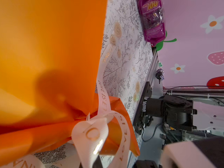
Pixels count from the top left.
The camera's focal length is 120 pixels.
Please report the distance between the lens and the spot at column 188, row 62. 0.644 metres
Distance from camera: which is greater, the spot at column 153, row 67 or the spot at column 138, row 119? The spot at column 153, row 67
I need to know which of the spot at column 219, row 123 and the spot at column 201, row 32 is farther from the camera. The spot at column 201, row 32
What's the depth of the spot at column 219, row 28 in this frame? 0.516 metres
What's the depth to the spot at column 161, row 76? 0.603 metres
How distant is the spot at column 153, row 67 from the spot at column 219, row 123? 0.322 metres
